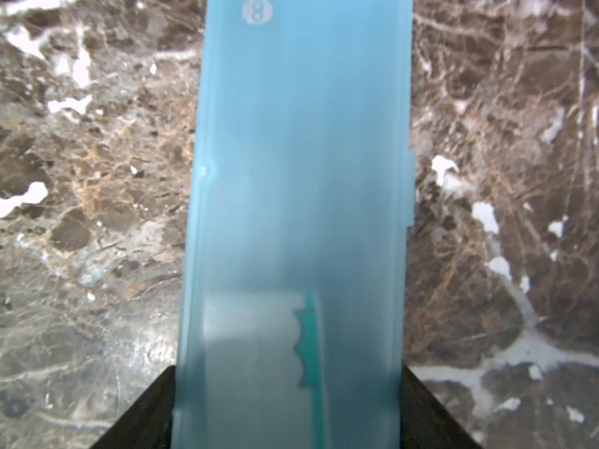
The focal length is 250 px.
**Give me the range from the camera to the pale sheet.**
3.4 inches.

